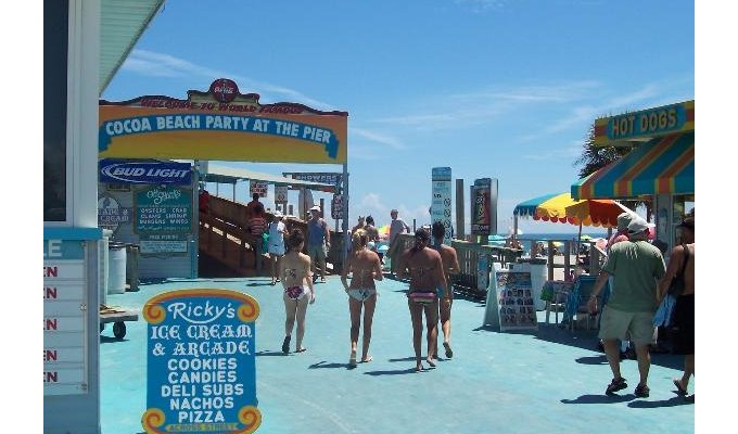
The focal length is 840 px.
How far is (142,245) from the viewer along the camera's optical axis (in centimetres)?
1962

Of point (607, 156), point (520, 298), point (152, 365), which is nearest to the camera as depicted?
point (152, 365)

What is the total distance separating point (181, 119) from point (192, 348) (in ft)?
49.0

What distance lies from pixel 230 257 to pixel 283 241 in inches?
159

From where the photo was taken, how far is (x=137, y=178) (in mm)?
19266

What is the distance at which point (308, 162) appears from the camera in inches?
803

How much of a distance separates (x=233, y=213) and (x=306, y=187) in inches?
252

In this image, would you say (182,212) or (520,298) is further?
(182,212)

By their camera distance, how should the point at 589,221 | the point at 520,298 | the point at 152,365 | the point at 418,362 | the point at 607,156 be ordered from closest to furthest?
the point at 152,365 < the point at 418,362 < the point at 520,298 < the point at 589,221 < the point at 607,156

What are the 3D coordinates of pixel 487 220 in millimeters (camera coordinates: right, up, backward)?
(2533, -81, -17844)

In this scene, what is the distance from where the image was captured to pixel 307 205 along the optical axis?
35.0 m

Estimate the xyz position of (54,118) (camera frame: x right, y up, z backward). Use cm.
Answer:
(-218, 68, -580)

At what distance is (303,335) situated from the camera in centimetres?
1070

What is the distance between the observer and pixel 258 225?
818 inches

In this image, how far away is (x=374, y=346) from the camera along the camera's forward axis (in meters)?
10.9

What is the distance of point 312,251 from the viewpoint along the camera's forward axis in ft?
60.7

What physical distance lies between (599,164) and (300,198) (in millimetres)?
12544

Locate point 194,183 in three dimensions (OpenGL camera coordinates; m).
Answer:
(-4.12, 0.78, -19.78)

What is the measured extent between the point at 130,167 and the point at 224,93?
2787 mm

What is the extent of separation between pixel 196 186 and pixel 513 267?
367 inches

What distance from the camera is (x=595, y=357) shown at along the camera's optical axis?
33.6 feet

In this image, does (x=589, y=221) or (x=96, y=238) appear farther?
(x=589, y=221)

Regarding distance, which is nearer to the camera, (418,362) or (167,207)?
(418,362)
